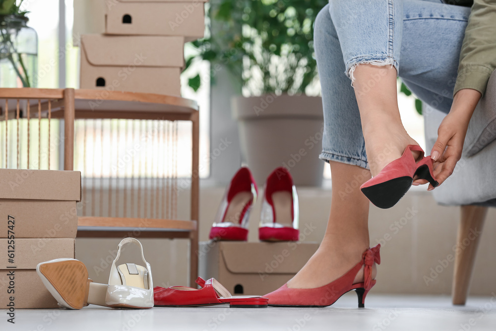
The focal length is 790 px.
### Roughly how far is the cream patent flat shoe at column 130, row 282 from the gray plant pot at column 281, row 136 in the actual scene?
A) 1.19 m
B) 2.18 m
A

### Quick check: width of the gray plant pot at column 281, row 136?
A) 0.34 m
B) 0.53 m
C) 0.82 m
A

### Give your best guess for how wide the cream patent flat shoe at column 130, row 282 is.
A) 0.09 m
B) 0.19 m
A

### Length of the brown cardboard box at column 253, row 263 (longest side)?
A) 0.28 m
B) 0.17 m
A

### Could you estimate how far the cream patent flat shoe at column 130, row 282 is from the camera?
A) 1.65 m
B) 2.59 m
A

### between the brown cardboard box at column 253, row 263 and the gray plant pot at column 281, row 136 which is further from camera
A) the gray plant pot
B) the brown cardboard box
A

